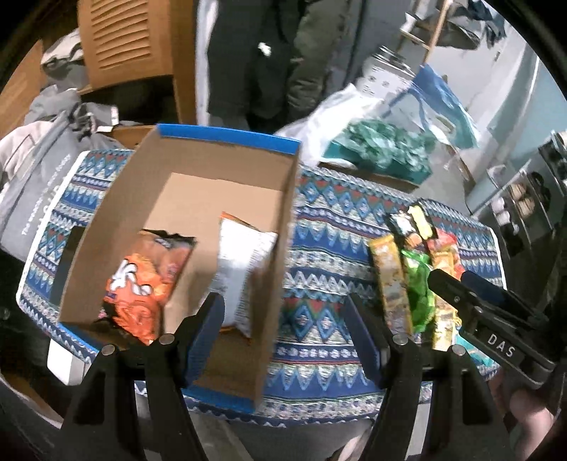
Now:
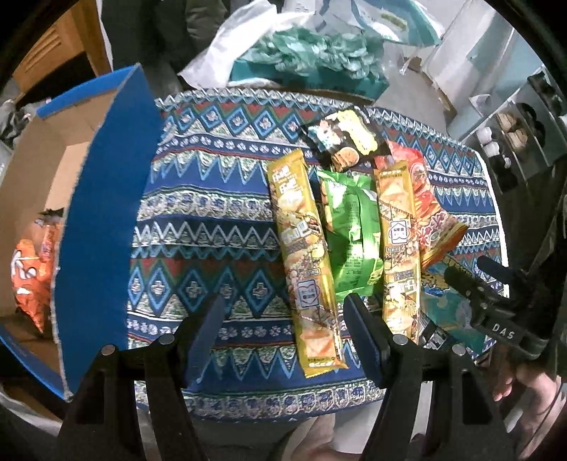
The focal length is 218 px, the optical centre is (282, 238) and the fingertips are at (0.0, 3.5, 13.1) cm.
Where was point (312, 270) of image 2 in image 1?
[401, 312]
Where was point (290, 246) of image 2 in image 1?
[388, 297]
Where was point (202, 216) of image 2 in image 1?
[332, 272]
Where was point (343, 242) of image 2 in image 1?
[416, 296]
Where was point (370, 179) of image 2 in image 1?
[429, 257]
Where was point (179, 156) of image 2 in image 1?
[312, 223]
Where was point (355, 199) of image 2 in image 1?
[423, 270]
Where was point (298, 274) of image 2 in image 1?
[393, 314]
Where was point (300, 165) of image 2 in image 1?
[394, 245]
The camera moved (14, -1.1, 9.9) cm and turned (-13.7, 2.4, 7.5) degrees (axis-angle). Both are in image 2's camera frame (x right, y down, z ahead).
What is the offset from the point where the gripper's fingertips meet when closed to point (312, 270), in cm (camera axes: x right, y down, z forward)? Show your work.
Match in image 1: (401, 312)
Lens distortion: too large to triangulate
Estimated depth: about 18.3 cm
Right of the camera = (x - centre x) * depth / focal length = (312 - 282) * 18.3 / 218 = 2.5 cm
Down from the camera = (y - centre y) * depth / focal length = (270 - 238) * 18.3 / 218 = 2.7 cm
From the fingertips = (right, down, depth) - fingertips = (2.5, 2.7, 18.3) - (0.0, 3.5, 13.1) = (2.5, -0.8, 5.2) cm
Would the fingertips close on that exact spot? no
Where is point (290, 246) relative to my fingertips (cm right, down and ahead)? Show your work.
Match in image 1: (388, 297)
Lens distortion: too large to triangulate
Estimated depth: about 19.6 cm
Right of the camera = (x - centre x) * depth / focal length = (290 - 282) * 19.6 / 218 = 0.7 cm
Down from the camera = (y - centre y) * depth / focal length = (246 - 238) * 19.6 / 218 = 0.7 cm
From the fingertips = (right, down, depth) - fingertips = (0.7, 0.7, 19.6) - (0.0, 3.5, 13.1) = (0.7, -2.8, 6.5) cm
Would the fingertips close on that exact spot? no
